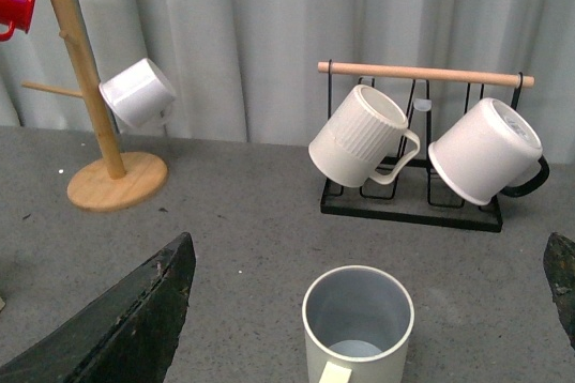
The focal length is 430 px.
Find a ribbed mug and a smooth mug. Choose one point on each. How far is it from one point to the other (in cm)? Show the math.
Ribbed mug: at (358, 135), depth ≈ 46.8 cm
Smooth mug: at (486, 149), depth ≈ 43.9 cm
Offset in the image plane ≈ 13.1 cm
Depth offset = 46.8 - 43.9 = 2.9 cm
Distance = sqrt(offset in the image plane^2 + depth offset^2) = sqrt(13.1^2 + 2.9^2) = 13.4 cm
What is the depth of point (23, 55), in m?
0.675
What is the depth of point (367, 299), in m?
0.359
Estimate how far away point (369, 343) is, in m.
0.388
